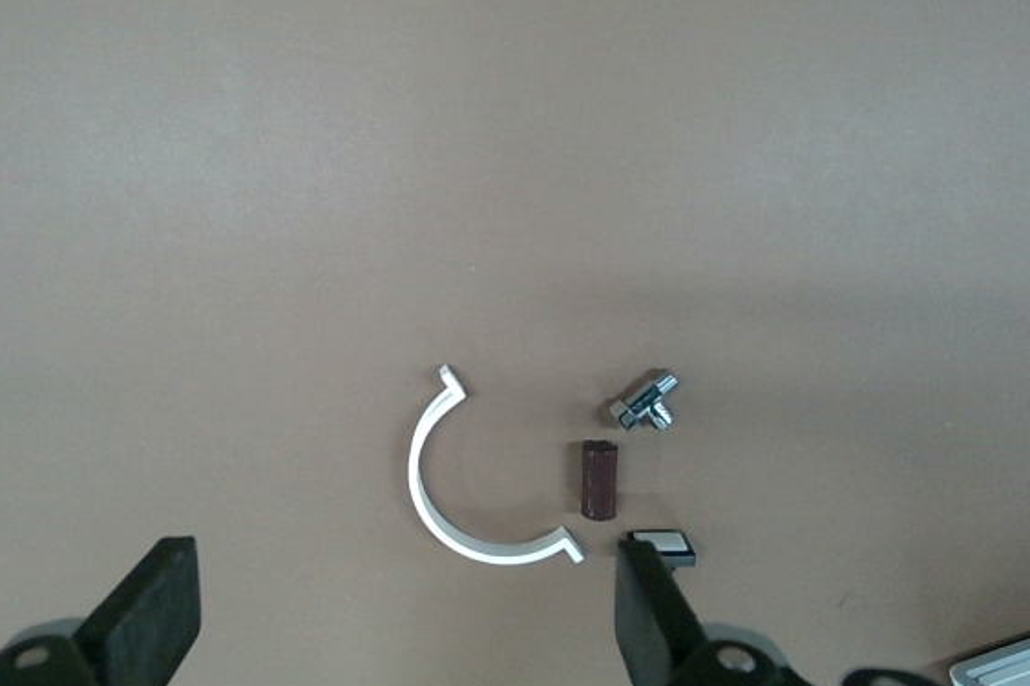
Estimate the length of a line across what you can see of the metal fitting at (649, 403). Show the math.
Real size ≈ 4.0 cm
Endpoints: (639, 389), (667, 427)
Size in pixels = √((667 − 639)² + (427 − 389)²) = 47 px
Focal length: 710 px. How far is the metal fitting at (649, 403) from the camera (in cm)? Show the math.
Depth = focal length × real size / size in pixels = 710 × 4.0 / 47 = 60.4 cm
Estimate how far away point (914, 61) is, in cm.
55.8
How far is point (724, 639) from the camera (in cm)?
11.1
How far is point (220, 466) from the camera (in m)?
0.605
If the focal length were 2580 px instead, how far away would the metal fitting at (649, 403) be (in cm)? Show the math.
Depth = focal length × real size / size in pixels = 2580 × 4.0 / 47 = 219.6 cm
